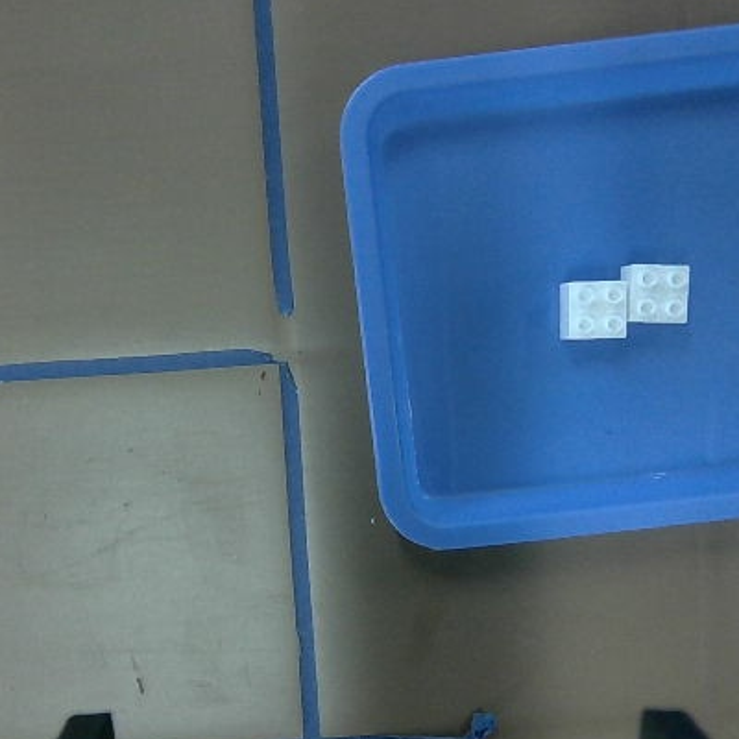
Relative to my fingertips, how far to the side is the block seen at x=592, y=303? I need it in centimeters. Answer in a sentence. The off-center distance of the block seen at x=592, y=303 from the gripper centerline is 13.9 cm to the right.
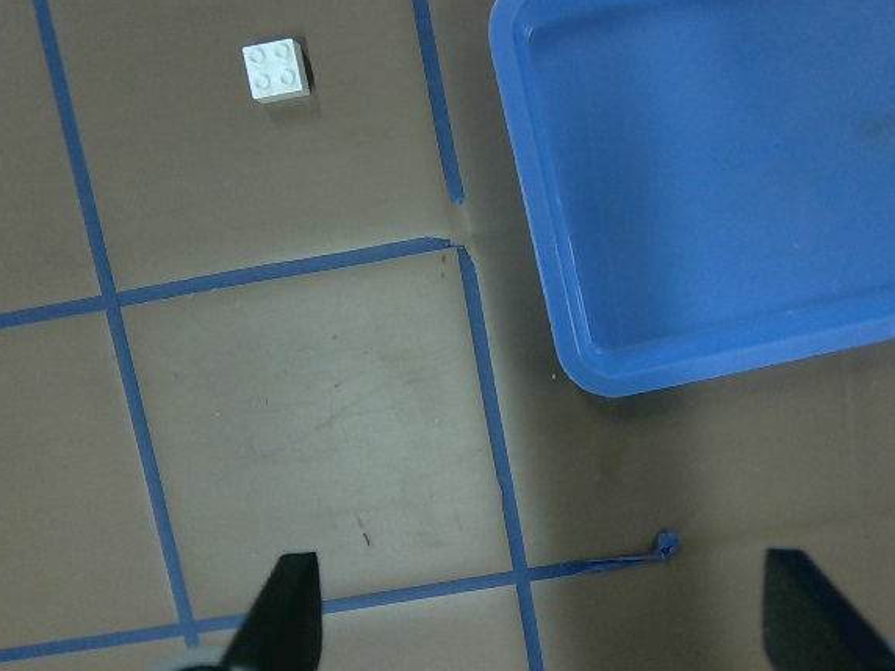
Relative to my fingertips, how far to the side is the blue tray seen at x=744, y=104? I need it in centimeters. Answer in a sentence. The off-center distance of the blue tray seen at x=744, y=104 from the gripper centerline is 14.8 cm to the right.
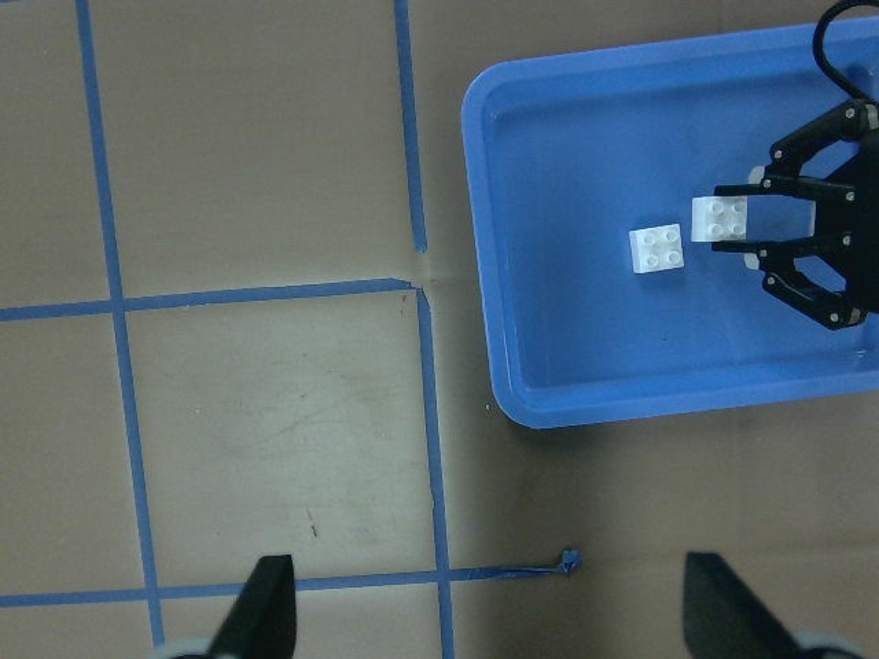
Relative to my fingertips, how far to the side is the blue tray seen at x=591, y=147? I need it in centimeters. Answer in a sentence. The off-center distance of the blue tray seen at x=591, y=147 from the gripper centerline is 9.7 cm to the right.
